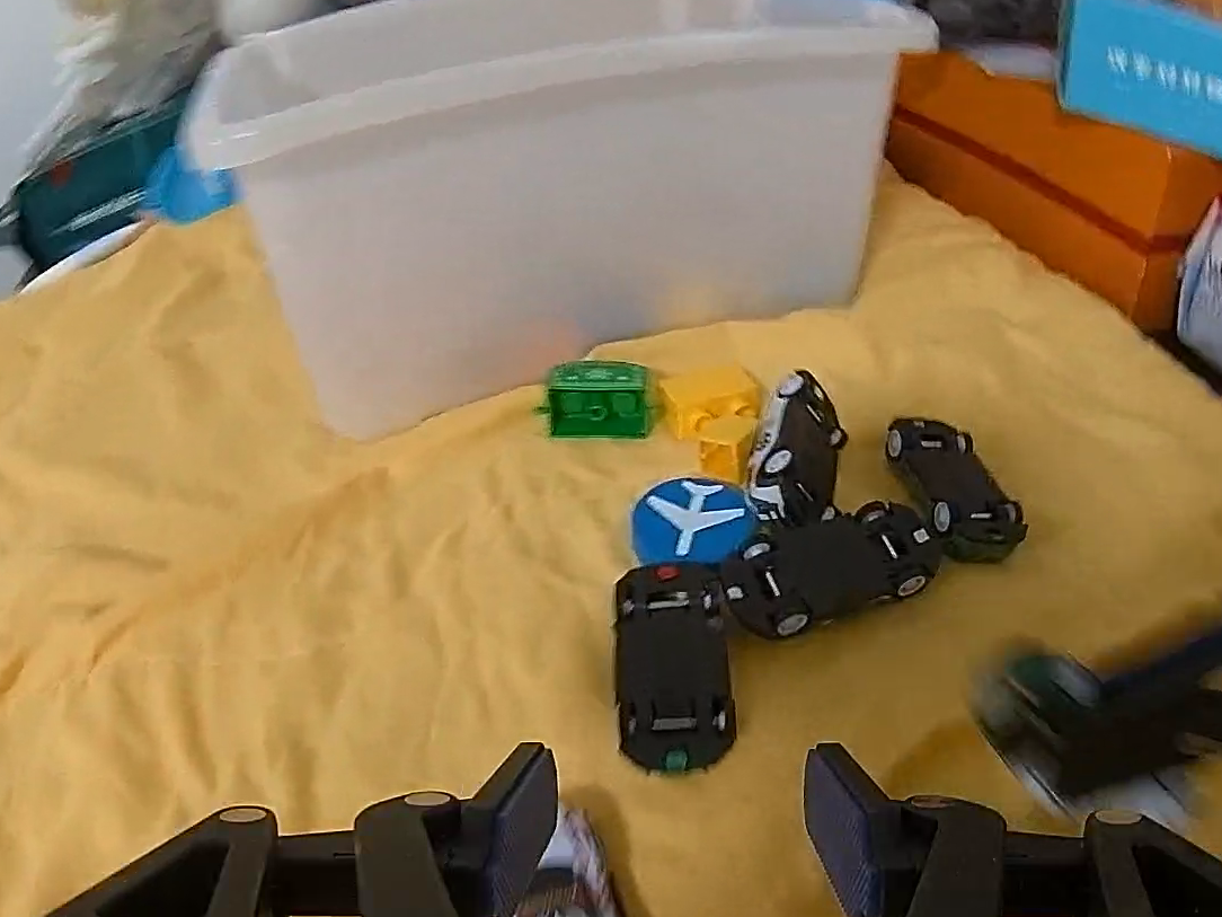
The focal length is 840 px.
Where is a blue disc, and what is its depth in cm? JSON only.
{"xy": [694, 521], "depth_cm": 25.4}
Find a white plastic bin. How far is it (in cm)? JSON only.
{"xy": [488, 181], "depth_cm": 24.5}
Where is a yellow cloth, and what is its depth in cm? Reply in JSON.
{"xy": [118, 598], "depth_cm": 24.0}
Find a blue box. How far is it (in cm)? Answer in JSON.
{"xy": [1145, 63], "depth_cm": 27.8}
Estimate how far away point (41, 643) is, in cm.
22.5
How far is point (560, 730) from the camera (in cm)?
21.7
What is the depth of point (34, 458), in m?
0.29
